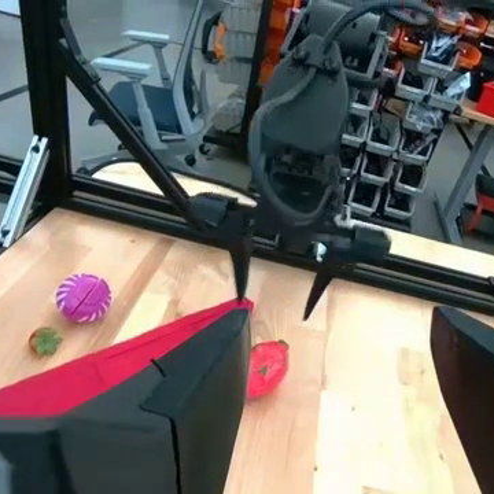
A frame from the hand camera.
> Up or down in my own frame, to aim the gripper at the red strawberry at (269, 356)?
Down
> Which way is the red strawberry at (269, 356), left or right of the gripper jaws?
Left
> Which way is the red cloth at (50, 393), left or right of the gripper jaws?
Left
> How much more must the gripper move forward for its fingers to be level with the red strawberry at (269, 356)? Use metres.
0.293 m
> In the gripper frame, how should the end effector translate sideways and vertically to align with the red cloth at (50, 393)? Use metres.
Left 0.244 m, down 0.217 m
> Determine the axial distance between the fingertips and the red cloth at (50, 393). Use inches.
9.6 in
